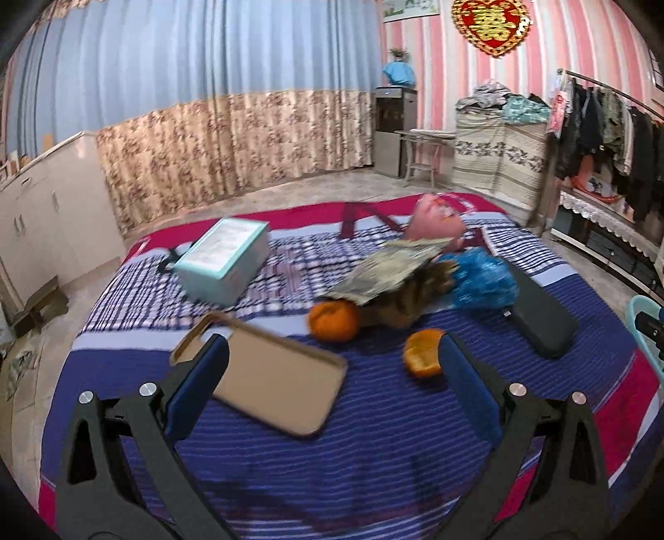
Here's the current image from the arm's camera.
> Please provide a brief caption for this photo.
Gripper above assorted items on a patterned cloth
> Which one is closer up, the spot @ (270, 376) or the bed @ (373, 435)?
The bed
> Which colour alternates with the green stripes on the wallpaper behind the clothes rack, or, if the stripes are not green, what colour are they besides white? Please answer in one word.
Pink
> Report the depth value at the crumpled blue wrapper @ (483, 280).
Roughly 22.2 cm
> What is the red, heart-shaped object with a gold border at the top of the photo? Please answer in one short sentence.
It is a decoration hanging on the wall.
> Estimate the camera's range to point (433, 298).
Roughly 26.3 cm
